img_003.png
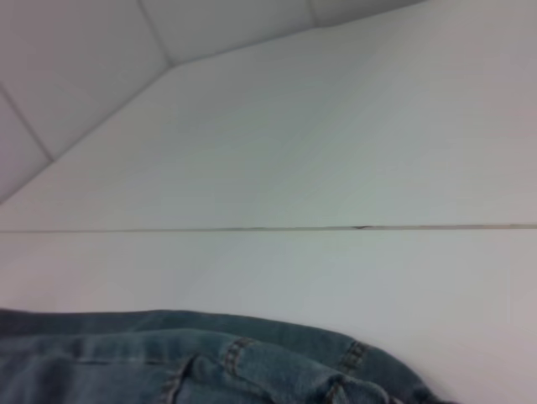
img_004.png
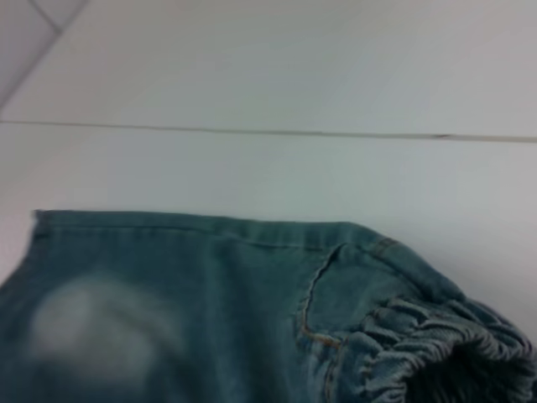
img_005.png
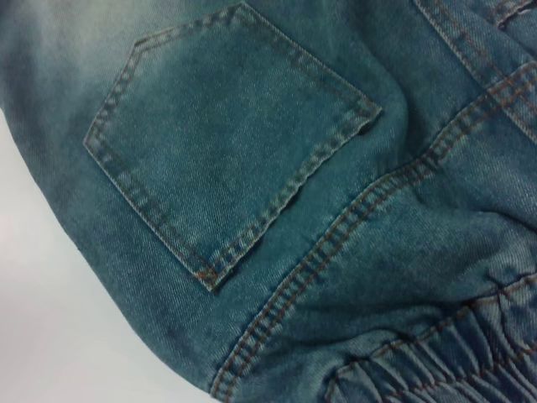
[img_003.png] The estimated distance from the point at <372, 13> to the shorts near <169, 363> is 73.0 centimetres.
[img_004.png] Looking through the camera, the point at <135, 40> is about 74.9 centimetres away.
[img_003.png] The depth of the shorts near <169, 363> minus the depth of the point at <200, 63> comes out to -75.9 centimetres.
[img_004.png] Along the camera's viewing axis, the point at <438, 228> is 33.6 centimetres out.
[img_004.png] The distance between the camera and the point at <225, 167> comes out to 47.8 centimetres.
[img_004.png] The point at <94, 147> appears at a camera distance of 62.7 centimetres.
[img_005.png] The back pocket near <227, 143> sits 26.3 centimetres from the camera.
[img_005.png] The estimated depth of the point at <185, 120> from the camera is 27.2 centimetres.
